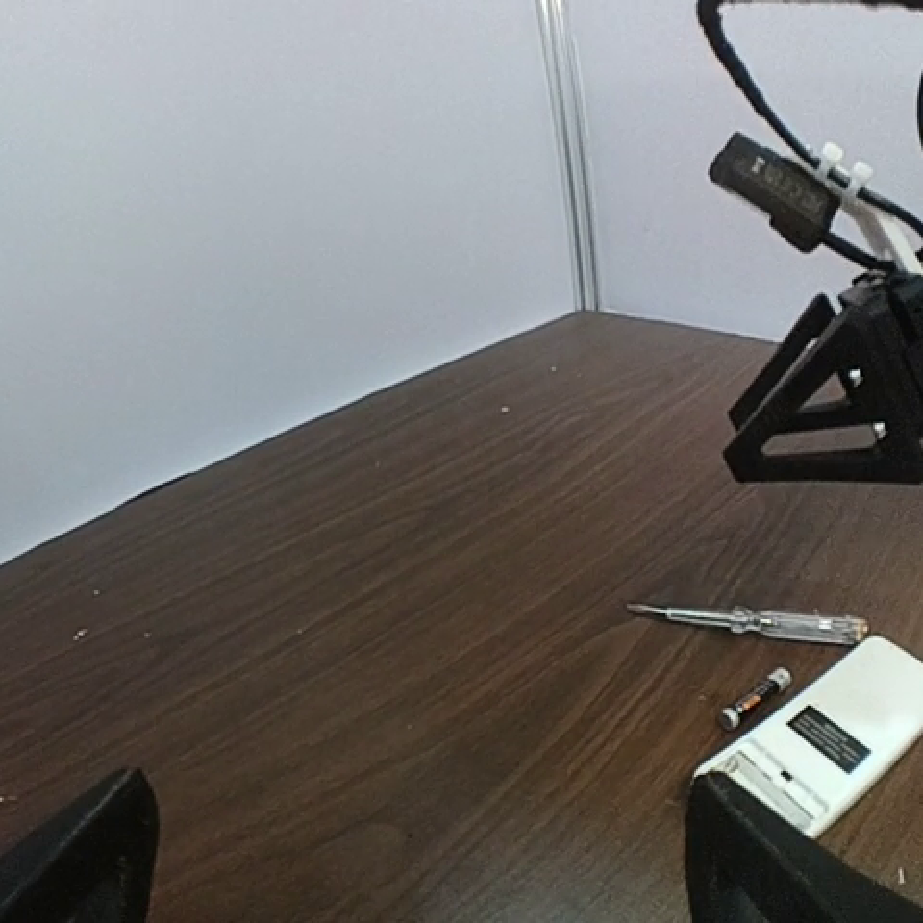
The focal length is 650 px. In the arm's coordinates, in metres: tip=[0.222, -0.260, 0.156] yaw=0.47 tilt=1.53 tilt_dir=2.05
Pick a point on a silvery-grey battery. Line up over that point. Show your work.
Silvery-grey battery: pixel (752, 697)
Going straight down, the gripper lands: below the image
Error right in the image ≈ 0.134 m
Error up in the image ≈ 0.126 m
Image right, in the arm's axes = (cos(yaw), sin(yaw)) = (cos(0.47), sin(0.47)) = (0.892, 0.453)
Image up, in the arm's axes = (-sin(yaw), cos(yaw)) = (-0.453, 0.892)
Move = error right × image right + error up × image up = 0.134 × (0.892, 0.453) + 0.126 × (-0.453, 0.892) = (0.062, 0.173) m
Target = tip + move = (0.222, -0.260) + (0.062, 0.173) = (0.284, -0.087) m
Length of the move = √(0.062² + 0.173²) = 0.184 m
Lined up before moving (within 0.02 m)? 0.184 ≥ 0.02, so no
